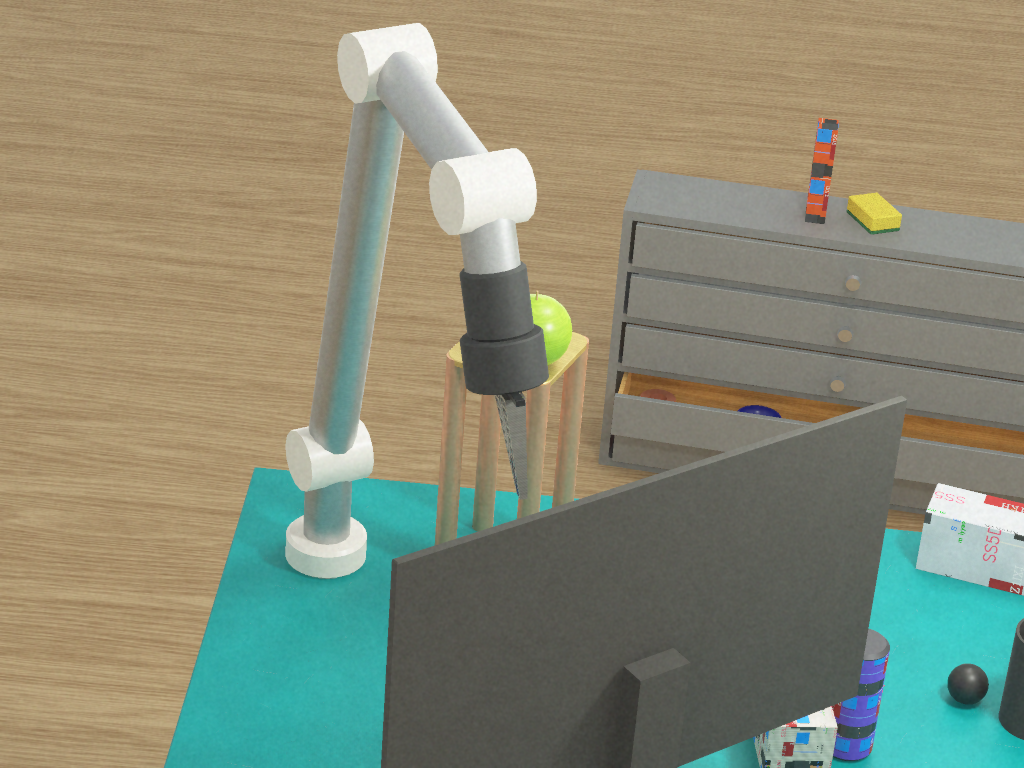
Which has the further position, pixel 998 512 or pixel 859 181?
pixel 859 181

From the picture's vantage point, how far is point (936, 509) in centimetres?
287.5

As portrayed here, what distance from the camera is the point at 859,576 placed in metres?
2.384

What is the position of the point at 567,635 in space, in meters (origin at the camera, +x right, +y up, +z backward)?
(0.047, -0.214, -2.184)

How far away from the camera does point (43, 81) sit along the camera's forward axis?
19.708ft

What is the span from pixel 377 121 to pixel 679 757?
669mm

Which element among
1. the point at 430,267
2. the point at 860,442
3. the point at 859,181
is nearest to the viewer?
the point at 860,442

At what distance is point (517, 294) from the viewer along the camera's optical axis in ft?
7.589

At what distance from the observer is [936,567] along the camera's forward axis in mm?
2897

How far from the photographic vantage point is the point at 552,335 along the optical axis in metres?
2.651

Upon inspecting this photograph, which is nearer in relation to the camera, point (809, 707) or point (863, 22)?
point (809, 707)

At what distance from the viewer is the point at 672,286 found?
14.768 ft

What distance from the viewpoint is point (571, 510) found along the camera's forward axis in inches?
83.23

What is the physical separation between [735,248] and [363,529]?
1740mm

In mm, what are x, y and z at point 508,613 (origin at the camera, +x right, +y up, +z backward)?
(-3, -190, -2128)

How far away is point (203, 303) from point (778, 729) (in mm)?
2801

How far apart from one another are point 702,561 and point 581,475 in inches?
96.19
